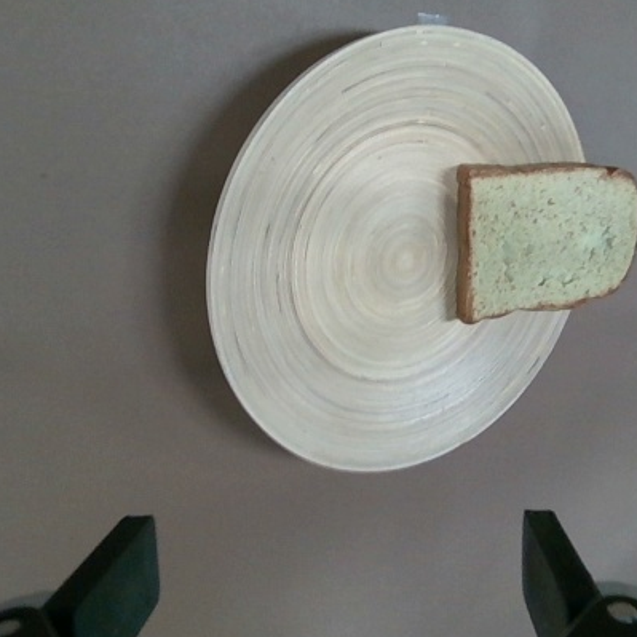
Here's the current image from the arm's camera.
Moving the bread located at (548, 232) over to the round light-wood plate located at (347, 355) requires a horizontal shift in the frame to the left.
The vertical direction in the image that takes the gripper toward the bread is up.
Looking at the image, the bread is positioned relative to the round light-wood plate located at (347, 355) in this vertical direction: up.
